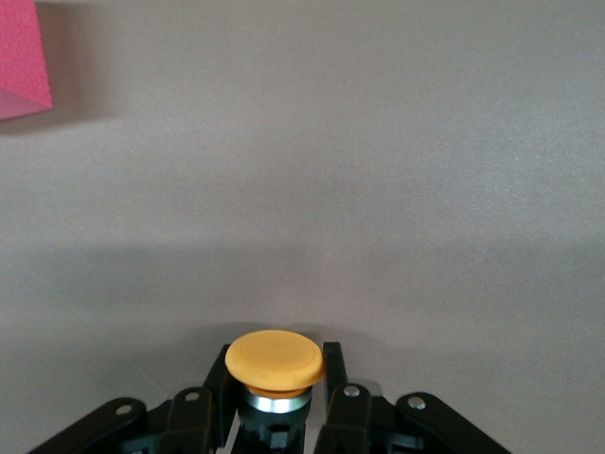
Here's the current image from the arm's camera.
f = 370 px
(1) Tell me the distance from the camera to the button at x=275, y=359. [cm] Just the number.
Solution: 14.2
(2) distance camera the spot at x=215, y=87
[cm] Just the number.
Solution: 18.6
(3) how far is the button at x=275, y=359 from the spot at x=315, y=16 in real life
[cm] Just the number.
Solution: 16.0
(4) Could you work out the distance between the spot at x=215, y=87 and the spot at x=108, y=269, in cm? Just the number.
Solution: 11.0
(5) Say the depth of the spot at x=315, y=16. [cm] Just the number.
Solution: 18.0
